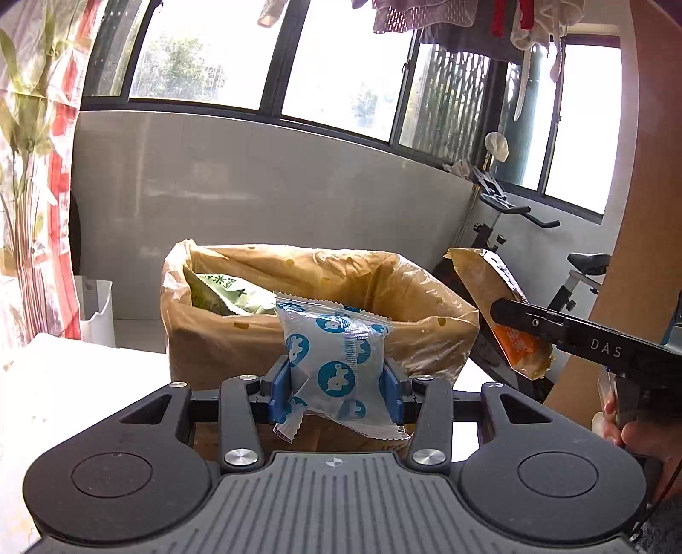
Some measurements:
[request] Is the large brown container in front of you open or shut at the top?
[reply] It is open at the top.
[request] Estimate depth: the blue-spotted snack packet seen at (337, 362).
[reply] About 13.1 centimetres.
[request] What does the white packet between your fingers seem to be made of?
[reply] Thin plastic film
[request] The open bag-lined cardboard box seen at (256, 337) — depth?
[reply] About 21.4 centimetres.
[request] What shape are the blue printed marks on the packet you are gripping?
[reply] Round
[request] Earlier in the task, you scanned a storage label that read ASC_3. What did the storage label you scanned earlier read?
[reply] ASC_3
